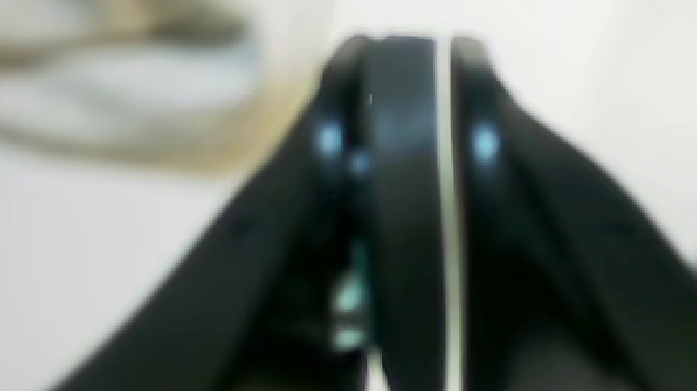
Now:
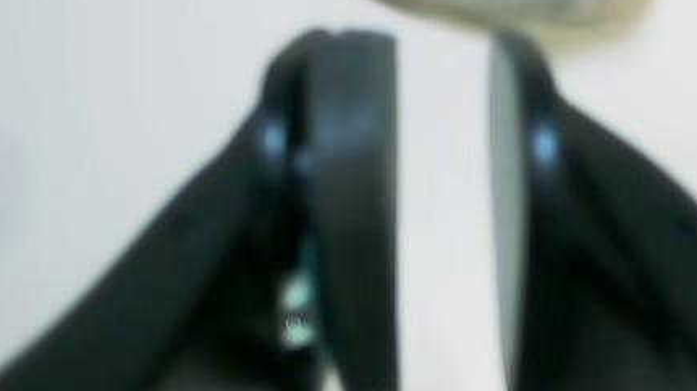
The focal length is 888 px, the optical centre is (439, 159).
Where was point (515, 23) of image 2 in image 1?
[153, 163]
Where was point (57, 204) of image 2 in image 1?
out of view
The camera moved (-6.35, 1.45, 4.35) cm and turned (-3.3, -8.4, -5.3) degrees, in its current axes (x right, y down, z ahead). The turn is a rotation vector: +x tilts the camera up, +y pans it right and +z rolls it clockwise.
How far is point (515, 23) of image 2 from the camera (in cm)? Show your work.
In image 1: (153, 163)
Lens distortion: small
Corrected for the turn = (153, 163) rotated by (3.3, 8.4, 5.3) degrees = (294, 93)
Disparity in x = 294 - 515 = -221 px
Pixels from centre = 294 - 439 = -145 px
Depth = (focal length * move right - pixels from centre * move ahead) / disparity = (888 * (-6.35) - (-145) * 4.35) / (-221) = (-5638.8 - (-630.75)) / (-221) = -5008.05 / (-221) = 22.7 cm
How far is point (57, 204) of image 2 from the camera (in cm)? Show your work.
In image 1: out of view, so can't triangulate
Depth by eye ≈ 19.8 cm
